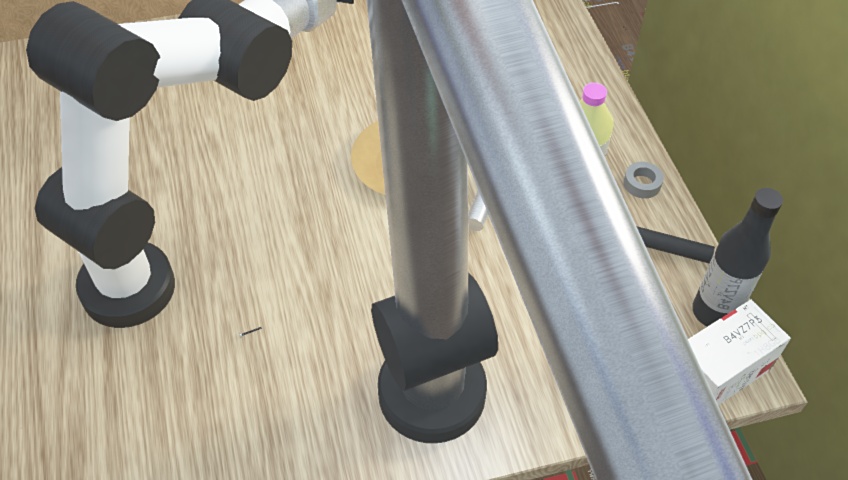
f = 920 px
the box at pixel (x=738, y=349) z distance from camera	43 inches
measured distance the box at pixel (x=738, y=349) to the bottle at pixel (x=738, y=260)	4 inches
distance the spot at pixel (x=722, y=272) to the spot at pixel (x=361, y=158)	21 inches
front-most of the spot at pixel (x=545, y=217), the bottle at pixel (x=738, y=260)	The spot at pixel (x=545, y=217)
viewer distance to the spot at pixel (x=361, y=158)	53 inches
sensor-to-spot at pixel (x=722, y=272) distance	44 inches
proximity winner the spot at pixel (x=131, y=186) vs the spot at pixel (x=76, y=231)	The spot at pixel (x=76, y=231)
